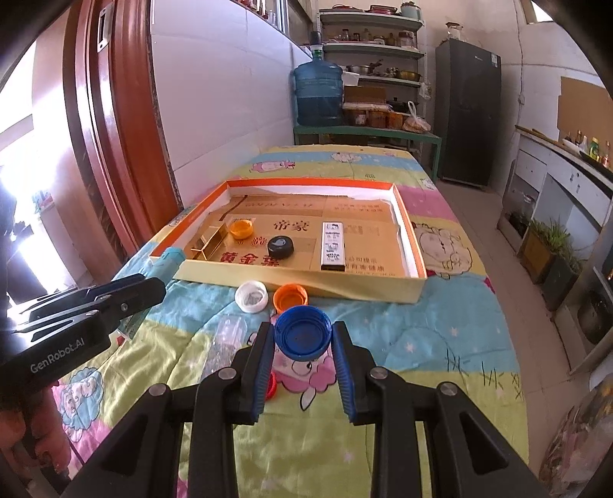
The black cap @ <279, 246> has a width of 29 mm.
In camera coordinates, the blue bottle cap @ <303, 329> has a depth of 123 mm.
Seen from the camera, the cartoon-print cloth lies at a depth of 122 mm.
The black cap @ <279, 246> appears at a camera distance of 267 mm.
